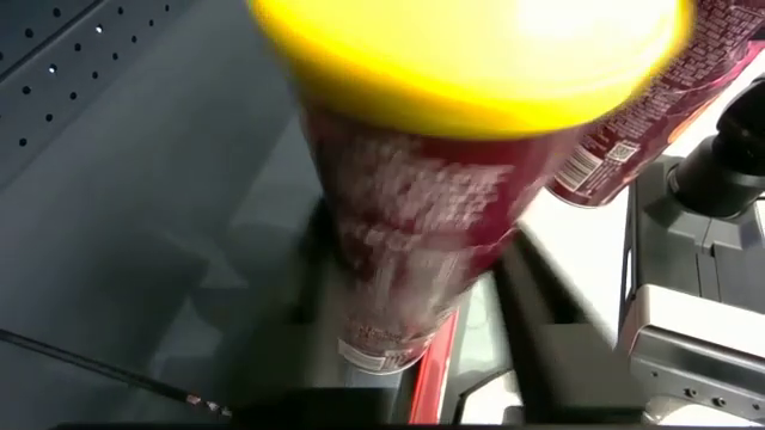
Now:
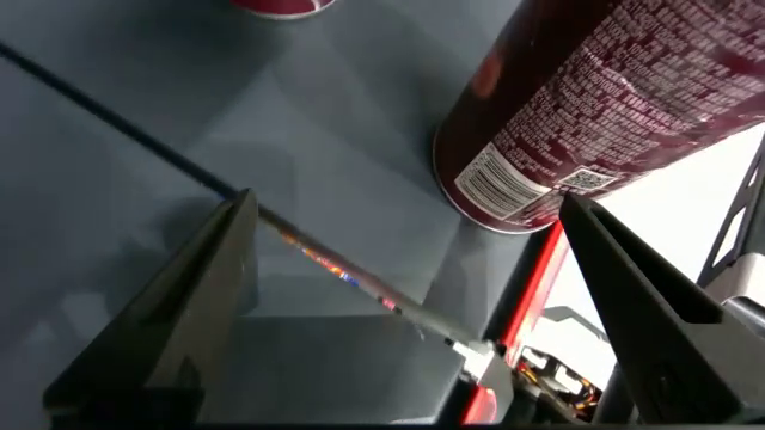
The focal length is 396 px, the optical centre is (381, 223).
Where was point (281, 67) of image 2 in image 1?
[206, 284]
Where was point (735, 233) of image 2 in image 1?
[631, 272]
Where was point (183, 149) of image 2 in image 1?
[142, 370]
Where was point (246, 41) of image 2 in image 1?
[178, 271]
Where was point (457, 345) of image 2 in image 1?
out of view
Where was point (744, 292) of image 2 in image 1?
[648, 320]
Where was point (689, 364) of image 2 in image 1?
on the gripper
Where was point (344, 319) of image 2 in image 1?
out of view
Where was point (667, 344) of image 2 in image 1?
on the gripper
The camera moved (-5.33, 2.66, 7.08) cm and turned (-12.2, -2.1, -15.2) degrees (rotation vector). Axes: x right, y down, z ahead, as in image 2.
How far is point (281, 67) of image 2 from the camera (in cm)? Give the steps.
In image 1: (206, 284)
Lens distortion: small
With the camera's turn undone = (206, 284) rotated by (12.2, 2.1, 15.2) degrees = (224, 154)
Disparity in y = 154 - 67 = 87 px
Pixels from centre = 154 - 223 = -69 px
Depth = (focal length × move down - pixels from centre × move ahead) / disparity = (396 × 2.66 - (-69) × 7.08) / 87 = (1053.36 - (-488.52)) / 87 = 1541.88 / 87 = 17.7 cm
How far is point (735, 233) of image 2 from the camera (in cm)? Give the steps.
In image 1: (631, 272)
Lens distortion: small
With the camera's turn undone = (631, 272) rotated by (12.2, 2.1, 15.2) degrees = (635, 254)
Disparity in x = 635 - 735 = -100 px
Pixels from centre = 635 - 381 = 254 px
Depth = (focal length × move right - pixels from centre × move ahead) / disparity = (396 × (-5.33) - 254 × 7.08) / (-100) = (-2110.68 - 1798.32) / (-100) = -3909 / (-100) = 39.1 cm
